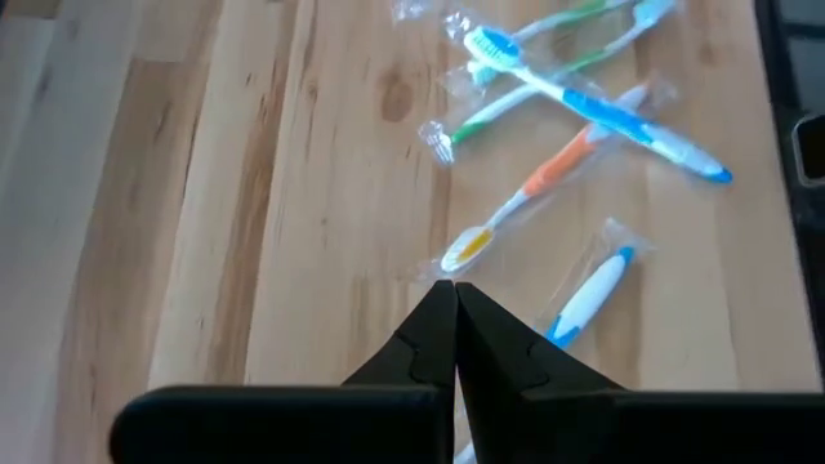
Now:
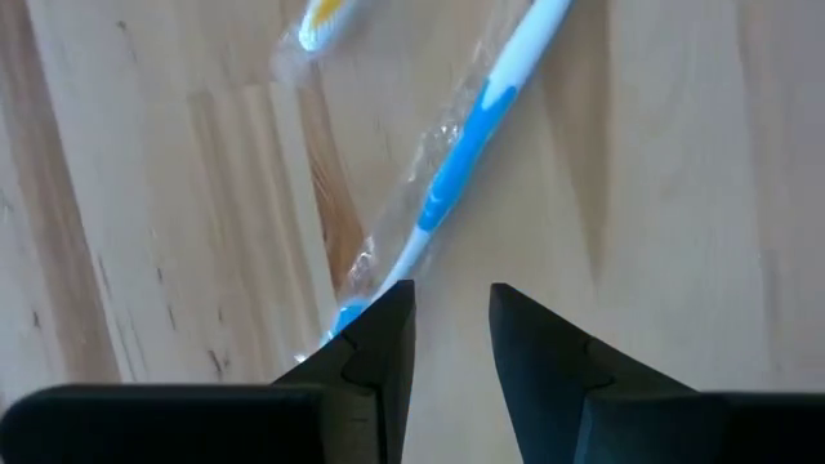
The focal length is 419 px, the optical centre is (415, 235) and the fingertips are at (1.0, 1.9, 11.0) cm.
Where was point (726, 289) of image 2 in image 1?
out of view
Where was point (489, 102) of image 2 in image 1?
[559, 333]
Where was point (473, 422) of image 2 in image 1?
out of view
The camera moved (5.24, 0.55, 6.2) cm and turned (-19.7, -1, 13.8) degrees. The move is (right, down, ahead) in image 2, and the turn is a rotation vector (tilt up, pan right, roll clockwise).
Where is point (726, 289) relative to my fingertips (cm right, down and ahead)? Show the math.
In image 1: out of view, so can't triangulate
Depth by eye ≈ 17.2 cm
Right of the camera ≈ 13.0 cm
Down from the camera ≈ 2.2 cm
Offset = (right, down, depth) − fingertips = (13.0, 2.2, 17.2) − (1.0, 1.9, 11.0) = (12.0, 0.3, 6.2) cm
Between the fingers? no
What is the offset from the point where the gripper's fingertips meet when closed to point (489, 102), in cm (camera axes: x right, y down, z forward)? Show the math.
In image 1: (559, 333)
Lens distortion: small
Corrected for the turn = (559, 333) rotated by (19.7, 1, -13.8) degrees = (568, 150)
Parallax in x = 568 − 489 = 79 px
Pixels from centre = 568 − 415 = 153 px
Depth = (focal length × move right − pixels from centre × move ahead) ÷ parallax = (419 × 5.24 − 153 × 6.2) ÷ 79 = (2195.56 − 948.6) ÷ 79 = 1246.96 ÷ 79 = 15.8 cm
Right of the camera = (x − centre x) × depth ÷ focal length = (489 − 415) × 15.8 ÷ 419 = 2.8 cm
Down from the camera = (y − centre y) × depth ÷ focal length = (102 − 235) × 15.8 ÷ 419 = -5.0 cm
Offset = (right, down, depth) − fingertips = (2.8, -5.0, 15.8) − (1.0, 1.9, 11.0) = (1.8, -6.9, 4.8) cm
Between the fingers? no
